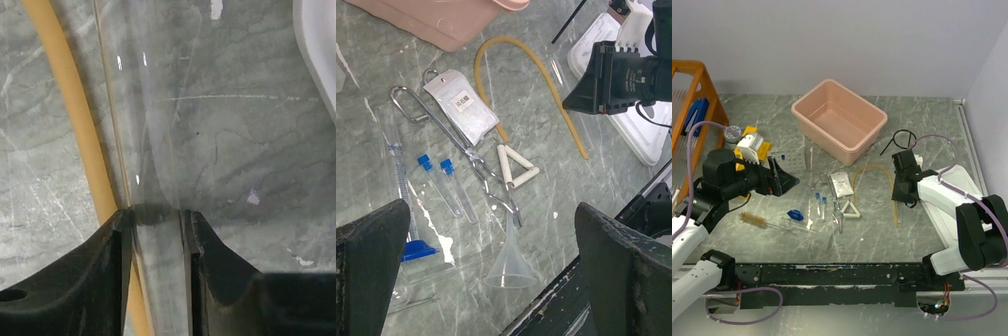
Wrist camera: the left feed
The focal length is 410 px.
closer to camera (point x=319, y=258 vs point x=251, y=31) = point x=251, y=31
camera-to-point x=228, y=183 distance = 14.6 cm
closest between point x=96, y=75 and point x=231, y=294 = point x=231, y=294
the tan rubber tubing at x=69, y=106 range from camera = 13.5 cm
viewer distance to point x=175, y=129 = 13.9 cm
